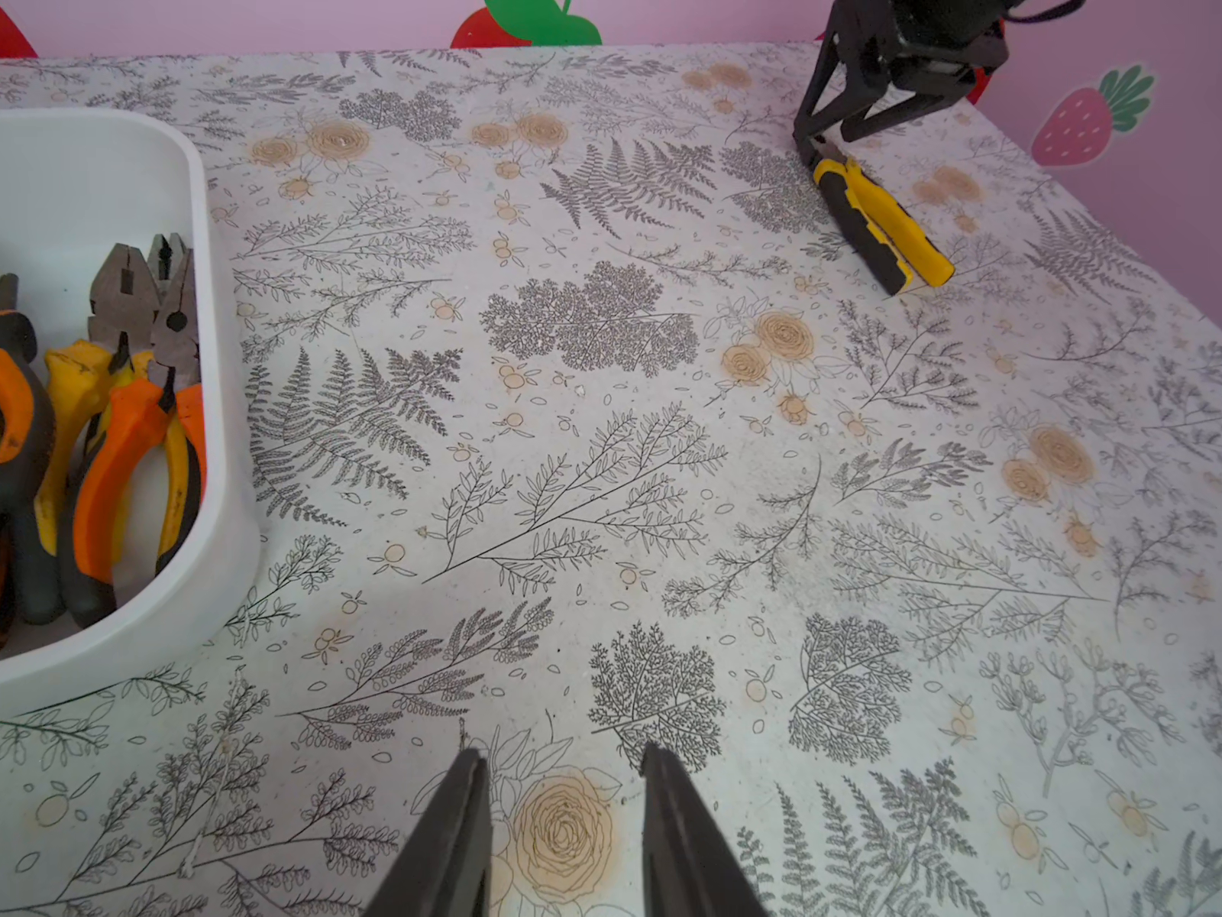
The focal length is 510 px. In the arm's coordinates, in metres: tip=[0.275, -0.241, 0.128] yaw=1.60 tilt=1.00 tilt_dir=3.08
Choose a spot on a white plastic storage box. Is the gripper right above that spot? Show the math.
White plastic storage box: pixel (60, 183)
Where the gripper would land: (538, 781)
Error right in the picture ≈ -0.241 m
Error up in the picture ≈ 0.237 m
Picture right, in the arm's axes = (cos(yaw), sin(yaw)) = (cos(1.60), sin(1.60)) = (-0.029, 1.000)
Picture up, in the arm's axes = (-sin(yaw), cos(yaw)) = (-1.000, -0.029)
Move = error right · picture right + error up · picture up = -0.241 · (-0.029, 1.000) + 0.237 · (-1.000, -0.029) = (-0.230, -0.248) m
New position = tip + move = (0.275, -0.241) + (-0.230, -0.248) = (0.045, -0.489) m
Length of the move = √((-0.230)² + (-0.248)²) = 0.338 m
Lined up (within 0.02 m)? 0.338 ≥ 0.02, so no
